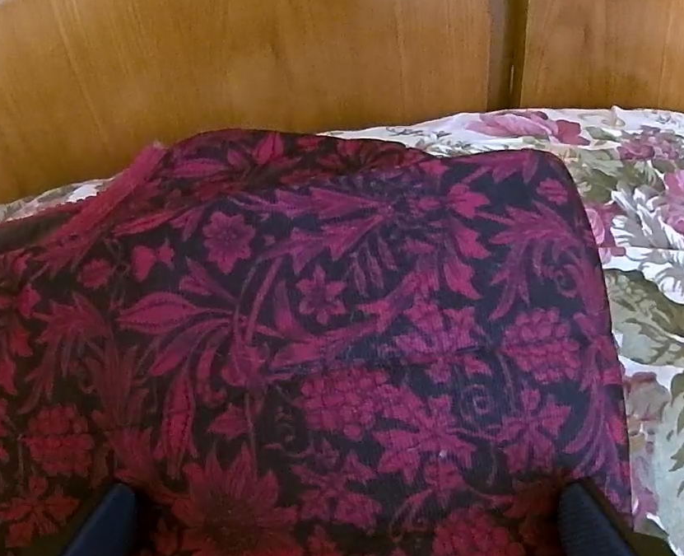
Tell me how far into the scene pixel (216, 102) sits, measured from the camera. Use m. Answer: 0.339 m
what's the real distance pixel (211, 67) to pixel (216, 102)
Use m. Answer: 0.026 m
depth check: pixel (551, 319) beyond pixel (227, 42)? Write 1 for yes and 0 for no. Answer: 0
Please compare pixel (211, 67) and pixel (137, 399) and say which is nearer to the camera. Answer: pixel (137, 399)
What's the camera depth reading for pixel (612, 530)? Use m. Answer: 0.078 m
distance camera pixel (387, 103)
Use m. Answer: 0.354 m
